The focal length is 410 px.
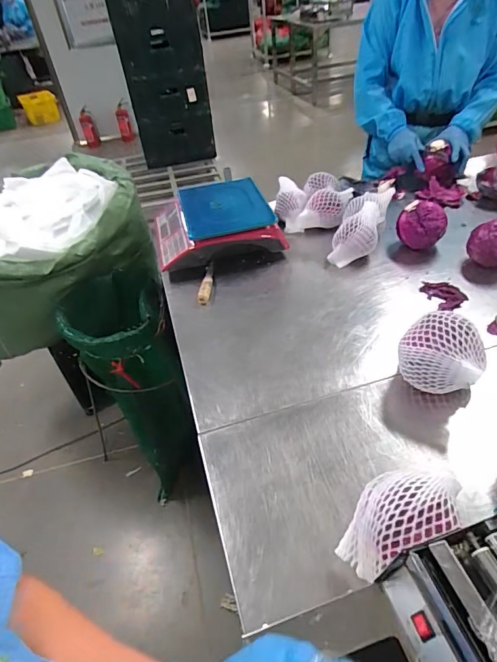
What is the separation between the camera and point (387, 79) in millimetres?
1342

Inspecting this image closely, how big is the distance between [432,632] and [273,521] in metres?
0.25

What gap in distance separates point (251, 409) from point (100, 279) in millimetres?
807

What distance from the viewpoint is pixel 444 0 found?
1181 millimetres

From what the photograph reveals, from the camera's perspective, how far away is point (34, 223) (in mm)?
1258

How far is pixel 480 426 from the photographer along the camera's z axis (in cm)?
66.4

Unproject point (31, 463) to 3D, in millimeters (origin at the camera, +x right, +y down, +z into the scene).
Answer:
(-837, 511, 1595)

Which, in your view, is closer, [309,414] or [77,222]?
[309,414]

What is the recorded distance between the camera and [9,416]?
180.1 centimetres

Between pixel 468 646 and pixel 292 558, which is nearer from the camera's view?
pixel 468 646

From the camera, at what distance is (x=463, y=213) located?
1162mm

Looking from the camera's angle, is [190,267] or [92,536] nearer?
[190,267]

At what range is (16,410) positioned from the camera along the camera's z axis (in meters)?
1.81

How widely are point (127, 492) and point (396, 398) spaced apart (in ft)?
3.61

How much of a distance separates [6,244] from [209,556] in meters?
1.07

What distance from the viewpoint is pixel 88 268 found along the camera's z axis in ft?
4.09

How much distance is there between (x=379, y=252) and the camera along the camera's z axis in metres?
1.05

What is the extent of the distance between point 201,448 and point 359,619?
0.35 meters

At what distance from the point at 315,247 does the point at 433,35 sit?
73.9 centimetres

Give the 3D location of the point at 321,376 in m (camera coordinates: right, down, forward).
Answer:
(0.135, 0.085, 0.764)

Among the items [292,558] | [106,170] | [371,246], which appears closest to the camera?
[292,558]

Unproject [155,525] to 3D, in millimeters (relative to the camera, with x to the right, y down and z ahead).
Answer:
(-306, 640, 1356)

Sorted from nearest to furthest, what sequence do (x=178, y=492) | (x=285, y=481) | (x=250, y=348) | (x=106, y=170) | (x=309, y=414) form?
(x=285, y=481)
(x=309, y=414)
(x=250, y=348)
(x=106, y=170)
(x=178, y=492)
